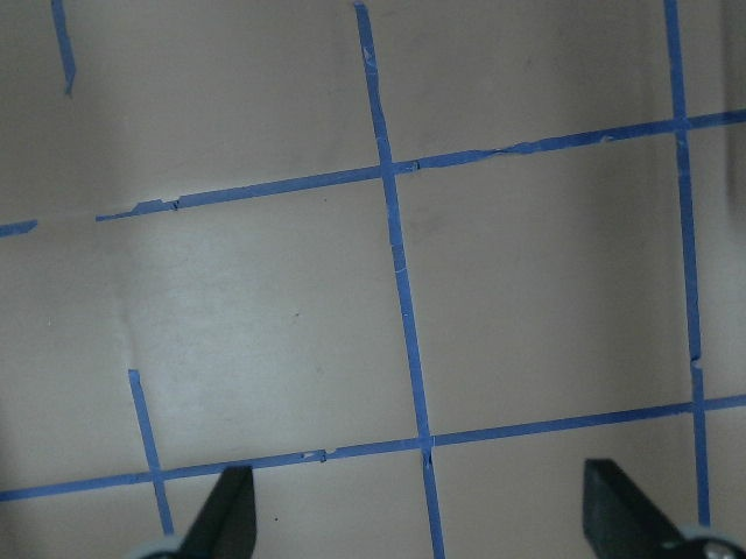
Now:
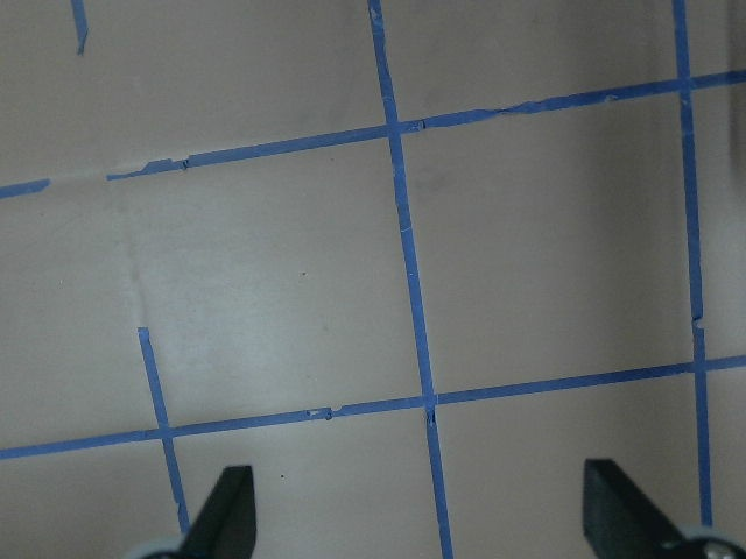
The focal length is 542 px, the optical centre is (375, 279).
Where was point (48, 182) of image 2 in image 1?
[36, 223]
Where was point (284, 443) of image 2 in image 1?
[278, 485]
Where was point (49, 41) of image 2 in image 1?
[36, 81]
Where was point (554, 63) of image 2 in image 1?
[549, 103]
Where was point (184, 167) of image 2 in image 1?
[175, 207]
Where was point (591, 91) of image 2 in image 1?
[587, 131]
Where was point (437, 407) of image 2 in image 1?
[434, 448]
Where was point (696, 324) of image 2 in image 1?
[694, 364]
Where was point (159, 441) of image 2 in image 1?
[150, 485]
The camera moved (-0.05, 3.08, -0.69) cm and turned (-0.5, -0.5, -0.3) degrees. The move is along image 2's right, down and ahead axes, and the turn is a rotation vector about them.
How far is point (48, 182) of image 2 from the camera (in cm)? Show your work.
In image 1: (36, 223)
Lens distortion: small
Without the rotation = (36, 223) rotated by (0.5, 0.5, 0.3) degrees = (43, 217)
Shift in y = 217 - 182 = 35 px
Pixels from centre = 217 - 279 = -62 px
Depth = (focal length * move down - pixels from centre * move ahead) / shift = (542 * 3.08 - (-62) * (-0.69)) / 35 = (1669.36 - 42.78) / 35 = 1626.58 / 35 = 46.5 cm
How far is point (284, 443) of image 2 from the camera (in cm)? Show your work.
In image 1: (278, 485)
Lens distortion: small
Without the rotation = (278, 485) rotated by (0.5, 0.5, 0.3) degrees = (282, 479)
Shift in y = 479 - 443 = 36 px
Pixels from centre = 479 - 279 = 200 px
Depth = (focal length * move down - pixels from centre * move ahead) / shift = (542 * 3.08 - 200 * (-0.69)) / 36 = (1669.36 - (-138)) / 36 = 1807.36 / 36 = 50.2 cm
